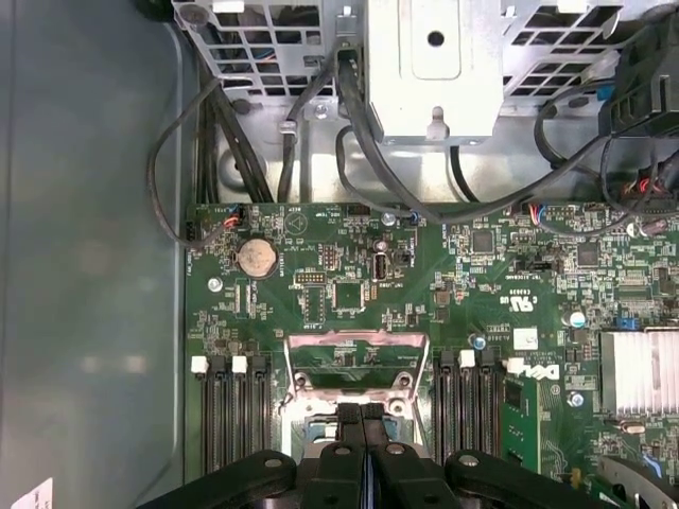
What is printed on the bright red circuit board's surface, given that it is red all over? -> The board is green, not red; it has white markings.
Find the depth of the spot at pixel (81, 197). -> 0.137 metres
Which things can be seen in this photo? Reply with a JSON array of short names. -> ["circuit board", "coin cell battery", "memory slots", "metal socket frame", "finned heatsink", "cables", "perforated metal panel", "black gripper"]
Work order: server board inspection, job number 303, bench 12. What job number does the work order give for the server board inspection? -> Job number 303
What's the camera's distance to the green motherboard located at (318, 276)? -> 0.229 metres
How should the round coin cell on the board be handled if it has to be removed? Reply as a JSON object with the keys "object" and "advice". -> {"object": "coin cell battery", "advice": "Disconnect the power first, release it gently from its holder without metal tools, and avoid shorting its two faces."}
